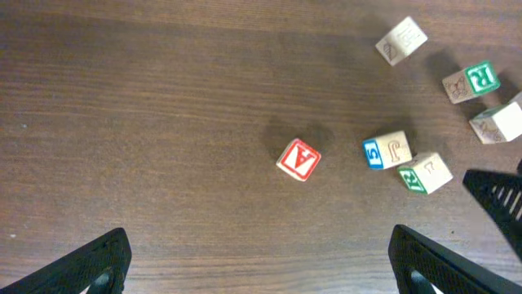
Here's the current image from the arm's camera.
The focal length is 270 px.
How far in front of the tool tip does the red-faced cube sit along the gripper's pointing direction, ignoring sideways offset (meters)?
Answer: Close to 0.149 m.
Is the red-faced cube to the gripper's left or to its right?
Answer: Right, I think.
